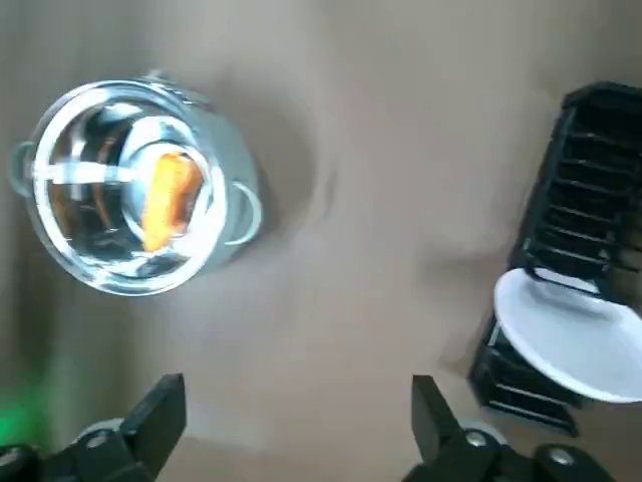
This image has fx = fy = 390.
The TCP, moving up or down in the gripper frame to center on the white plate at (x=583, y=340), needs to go 90 millimetres down.
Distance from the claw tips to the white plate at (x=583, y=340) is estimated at 420 millimetres.
